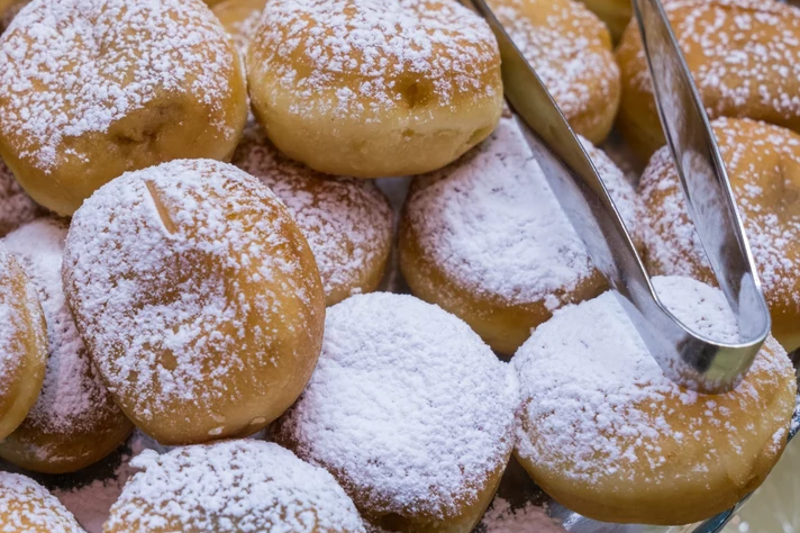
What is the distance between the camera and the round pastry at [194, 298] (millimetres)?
Roughly 297 mm.
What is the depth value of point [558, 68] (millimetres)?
Maybe 389 mm.
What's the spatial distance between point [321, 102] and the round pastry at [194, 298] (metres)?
Approximately 0.068 m.
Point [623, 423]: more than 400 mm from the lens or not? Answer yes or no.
No
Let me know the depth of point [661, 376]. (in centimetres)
Estimated at 30.9 cm.
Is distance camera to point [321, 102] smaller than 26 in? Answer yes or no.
Yes
